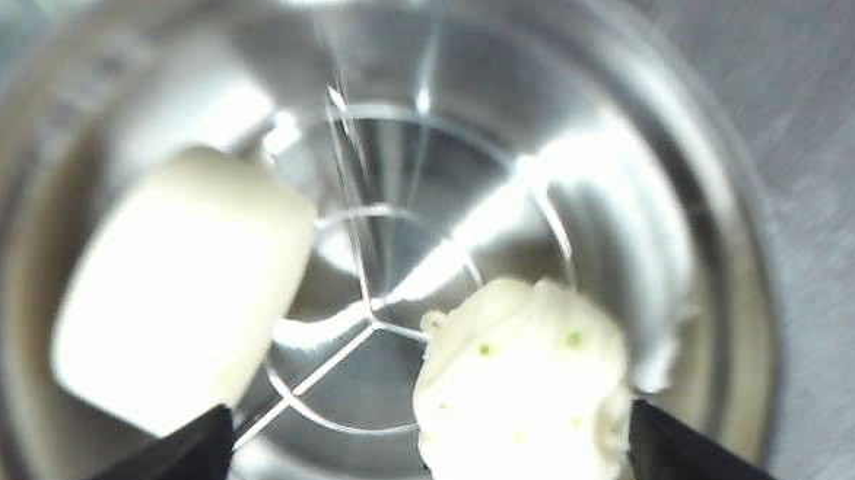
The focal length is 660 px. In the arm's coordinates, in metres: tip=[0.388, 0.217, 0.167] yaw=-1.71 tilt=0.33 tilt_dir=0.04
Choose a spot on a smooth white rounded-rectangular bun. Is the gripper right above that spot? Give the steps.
Smooth white rounded-rectangular bun: pixel (183, 291)
Going straight down, the gripper lands at: (439, 397)
Offset right in the image ≈ -0.048 m
Offset up in the image ≈ 0.024 m
Image right, in the arm's axes = (cos(yaw), sin(yaw)) = (cos(-1.71), sin(-1.71)) = (-0.139, -0.990)
Image up, in the arm's axes = (-sin(yaw), cos(yaw)) = (0.990, -0.139)
Move = offset right × image right + offset up × image up = -0.048 × (-0.139, -0.990) + 0.024 × (0.990, -0.139) = (0.030, 0.044) m
Target = tip + move = (0.388, 0.217) + (0.030, 0.044) = (0.418, 0.261) m
Distance to move = √(0.030² + 0.044²) = 0.053 m
Lined up (within 0.02 m)? 0.053 ≥ 0.02, so no
